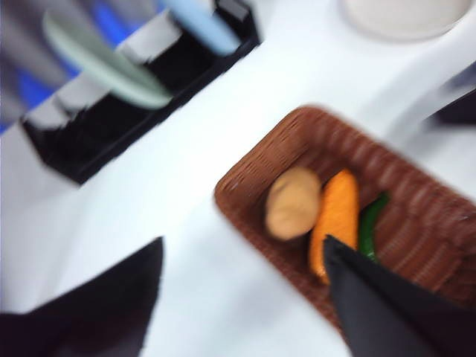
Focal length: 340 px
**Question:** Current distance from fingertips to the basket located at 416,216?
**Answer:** 0.340 metres away.

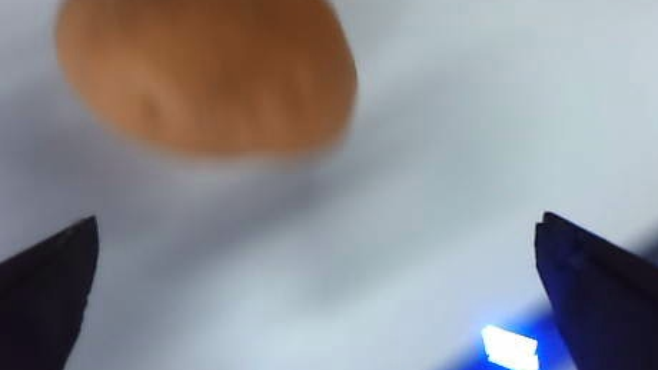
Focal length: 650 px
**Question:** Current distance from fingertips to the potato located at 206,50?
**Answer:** 0.062 metres away.

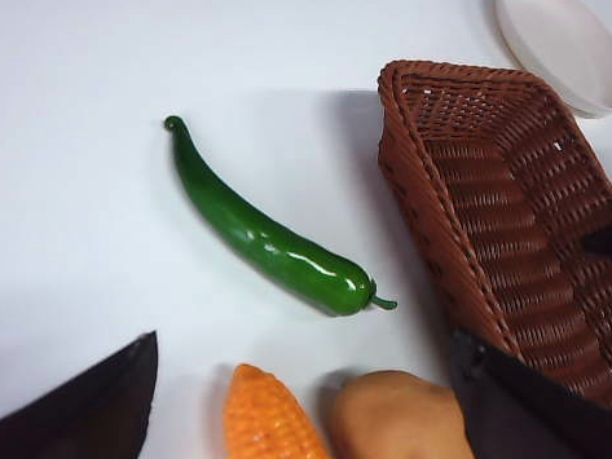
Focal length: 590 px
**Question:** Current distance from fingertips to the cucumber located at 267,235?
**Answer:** 0.194 metres away.

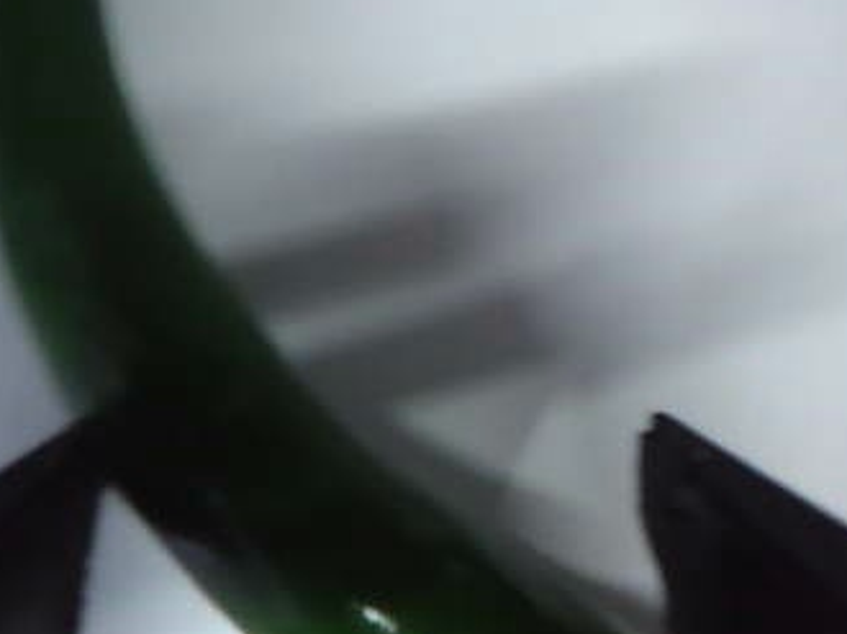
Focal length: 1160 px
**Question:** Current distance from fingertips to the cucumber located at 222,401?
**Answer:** 0.023 metres away.

